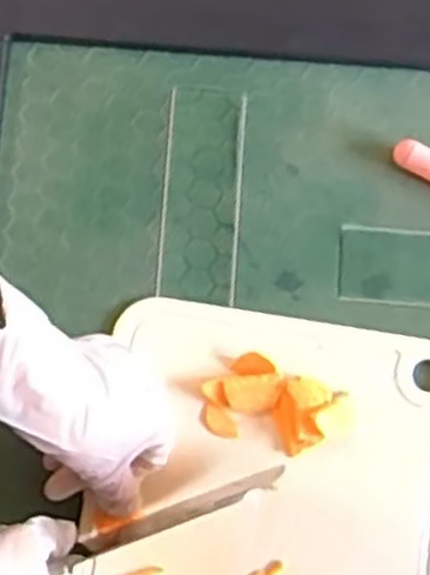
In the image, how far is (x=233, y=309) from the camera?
1.845 feet

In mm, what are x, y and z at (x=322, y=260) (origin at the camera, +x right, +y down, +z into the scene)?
(69, -18, 576)

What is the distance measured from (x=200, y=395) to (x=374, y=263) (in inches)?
5.52

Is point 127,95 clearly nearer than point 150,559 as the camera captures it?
No

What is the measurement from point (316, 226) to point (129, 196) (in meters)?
0.122

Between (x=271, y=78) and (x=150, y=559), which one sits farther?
(x=271, y=78)

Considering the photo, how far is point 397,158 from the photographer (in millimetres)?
582

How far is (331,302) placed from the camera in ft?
1.872

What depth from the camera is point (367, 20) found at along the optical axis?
1.982 ft

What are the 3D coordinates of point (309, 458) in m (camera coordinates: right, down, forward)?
(0.057, 0.103, 0.549)

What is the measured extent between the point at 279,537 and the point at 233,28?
0.327 meters

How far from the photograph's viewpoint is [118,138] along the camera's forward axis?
59.3cm

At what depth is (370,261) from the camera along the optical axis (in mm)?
578

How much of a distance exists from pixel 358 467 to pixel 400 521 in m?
0.040

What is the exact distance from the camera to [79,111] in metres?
0.595

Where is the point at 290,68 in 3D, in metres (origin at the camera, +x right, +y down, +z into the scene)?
(0.051, -0.146, 0.596)

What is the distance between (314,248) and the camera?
57.7 centimetres

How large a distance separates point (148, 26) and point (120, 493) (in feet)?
0.994

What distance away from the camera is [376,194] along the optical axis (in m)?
0.585

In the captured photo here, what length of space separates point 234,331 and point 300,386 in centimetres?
5.3
